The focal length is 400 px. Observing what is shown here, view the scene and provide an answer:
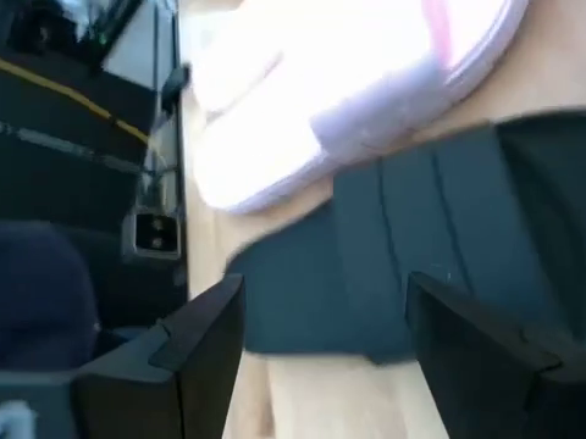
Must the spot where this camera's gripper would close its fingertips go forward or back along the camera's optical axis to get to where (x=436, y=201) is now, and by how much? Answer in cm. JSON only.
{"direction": "forward", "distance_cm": 3.7}

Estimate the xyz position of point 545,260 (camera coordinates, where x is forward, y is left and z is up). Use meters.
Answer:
(0.139, -0.089, -0.014)

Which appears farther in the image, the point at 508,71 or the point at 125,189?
the point at 125,189

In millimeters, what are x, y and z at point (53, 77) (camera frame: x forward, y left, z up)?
(2094, 1301, 771)

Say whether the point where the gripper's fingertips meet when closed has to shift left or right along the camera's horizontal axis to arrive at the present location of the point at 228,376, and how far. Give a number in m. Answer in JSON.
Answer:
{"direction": "left", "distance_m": 0.023}

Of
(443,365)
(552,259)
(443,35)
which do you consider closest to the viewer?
(443,365)

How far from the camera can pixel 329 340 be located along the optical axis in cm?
20.3

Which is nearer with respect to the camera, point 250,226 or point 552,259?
point 552,259

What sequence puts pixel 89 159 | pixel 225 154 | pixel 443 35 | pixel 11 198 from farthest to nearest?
pixel 89 159 > pixel 11 198 > pixel 225 154 > pixel 443 35

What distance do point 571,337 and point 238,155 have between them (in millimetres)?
221

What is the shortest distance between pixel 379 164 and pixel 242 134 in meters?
0.15

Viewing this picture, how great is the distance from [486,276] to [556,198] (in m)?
0.04

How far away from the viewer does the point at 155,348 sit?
0.206 ft

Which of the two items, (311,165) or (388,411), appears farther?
(311,165)

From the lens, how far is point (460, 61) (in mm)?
185

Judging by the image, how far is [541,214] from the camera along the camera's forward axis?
0.14m

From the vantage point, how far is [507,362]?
0.209 feet

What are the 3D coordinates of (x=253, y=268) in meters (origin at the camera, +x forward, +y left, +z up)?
(0.254, 0.026, -0.032)

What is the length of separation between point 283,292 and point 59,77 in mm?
2416

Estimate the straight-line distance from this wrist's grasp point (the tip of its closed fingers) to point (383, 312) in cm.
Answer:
4.6

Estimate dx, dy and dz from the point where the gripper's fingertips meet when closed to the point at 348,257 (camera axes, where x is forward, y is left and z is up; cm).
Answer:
(5.0, -1.4, 0.3)

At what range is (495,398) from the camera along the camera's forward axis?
0.221 ft

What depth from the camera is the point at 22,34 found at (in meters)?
0.60

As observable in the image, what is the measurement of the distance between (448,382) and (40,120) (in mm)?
2407

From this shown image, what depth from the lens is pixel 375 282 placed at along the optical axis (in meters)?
0.15

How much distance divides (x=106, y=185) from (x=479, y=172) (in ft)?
7.63

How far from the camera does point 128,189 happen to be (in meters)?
2.27
